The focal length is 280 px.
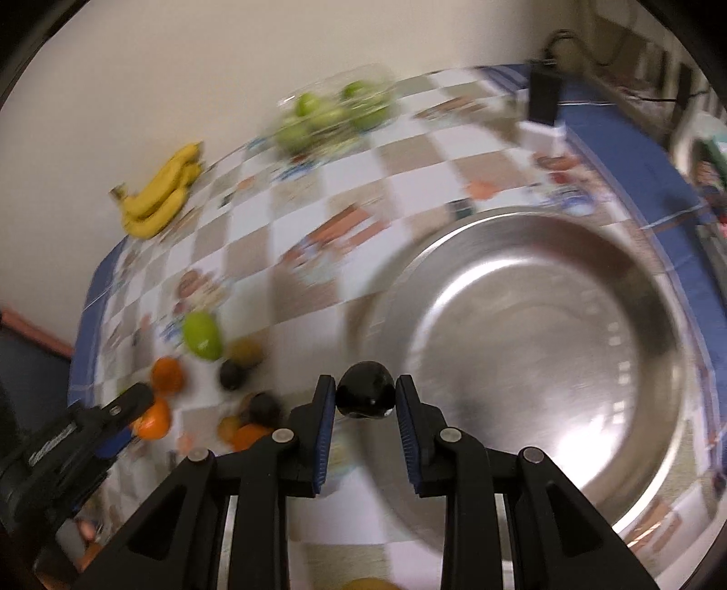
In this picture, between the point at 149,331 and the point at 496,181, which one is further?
the point at 149,331

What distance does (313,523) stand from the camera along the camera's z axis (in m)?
0.157

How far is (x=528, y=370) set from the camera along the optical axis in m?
0.155

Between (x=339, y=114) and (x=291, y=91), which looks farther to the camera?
(x=291, y=91)

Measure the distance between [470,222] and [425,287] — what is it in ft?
0.187

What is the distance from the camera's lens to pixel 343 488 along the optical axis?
0.162 metres

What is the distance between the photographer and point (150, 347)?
0.930ft

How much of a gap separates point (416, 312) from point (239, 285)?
179 millimetres

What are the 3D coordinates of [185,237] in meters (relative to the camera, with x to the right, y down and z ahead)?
(-0.260, -0.110, 0.339)

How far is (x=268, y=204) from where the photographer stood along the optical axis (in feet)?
0.965

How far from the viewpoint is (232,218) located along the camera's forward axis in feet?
1.019

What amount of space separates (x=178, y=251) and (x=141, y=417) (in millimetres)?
279

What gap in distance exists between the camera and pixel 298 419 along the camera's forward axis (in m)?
0.088

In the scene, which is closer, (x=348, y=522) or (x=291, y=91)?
(x=348, y=522)

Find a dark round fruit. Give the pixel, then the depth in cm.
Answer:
(366, 394), 11.6 cm

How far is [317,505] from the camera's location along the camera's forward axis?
0.531 feet

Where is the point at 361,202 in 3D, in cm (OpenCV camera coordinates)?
(-0.1, -10.4, 24.9)

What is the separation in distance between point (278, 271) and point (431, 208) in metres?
0.149
